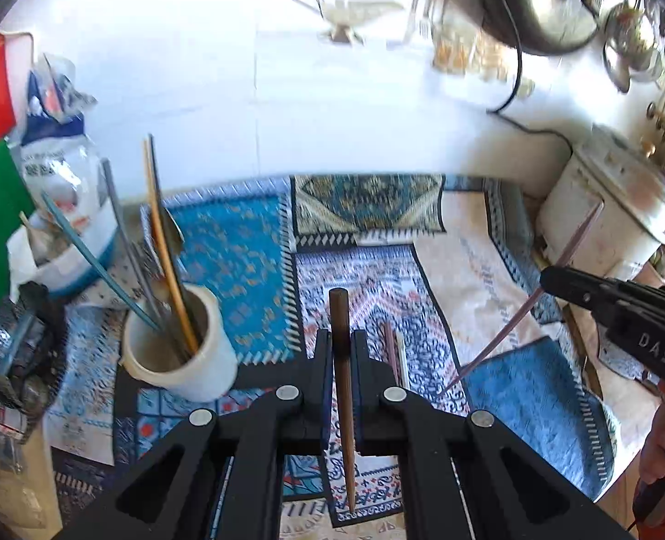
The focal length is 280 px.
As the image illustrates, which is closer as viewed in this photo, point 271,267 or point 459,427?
point 459,427

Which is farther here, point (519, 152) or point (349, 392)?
point (519, 152)

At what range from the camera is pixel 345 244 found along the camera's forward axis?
393mm

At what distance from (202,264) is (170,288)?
149mm

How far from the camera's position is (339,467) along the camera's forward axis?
21.9 centimetres

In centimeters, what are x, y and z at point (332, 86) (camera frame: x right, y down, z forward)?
(-0.2, -22.5, 29.3)

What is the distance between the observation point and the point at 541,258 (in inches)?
16.57

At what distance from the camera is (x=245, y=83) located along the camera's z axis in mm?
272

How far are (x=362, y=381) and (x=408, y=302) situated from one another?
270mm

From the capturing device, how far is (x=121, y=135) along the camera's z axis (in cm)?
27.5

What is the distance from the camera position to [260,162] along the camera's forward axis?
36.5 cm

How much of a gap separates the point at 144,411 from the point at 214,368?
4.78 inches

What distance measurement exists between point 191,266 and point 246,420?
32.6cm

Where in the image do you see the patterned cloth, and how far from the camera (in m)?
(480,270), 0.383 m

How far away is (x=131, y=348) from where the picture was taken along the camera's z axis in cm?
17.9

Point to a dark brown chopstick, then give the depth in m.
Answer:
(342,366), 0.122 m

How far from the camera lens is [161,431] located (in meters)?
0.214

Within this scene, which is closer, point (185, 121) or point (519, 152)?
point (185, 121)

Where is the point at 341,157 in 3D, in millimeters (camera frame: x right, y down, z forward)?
(12, -159, 379)
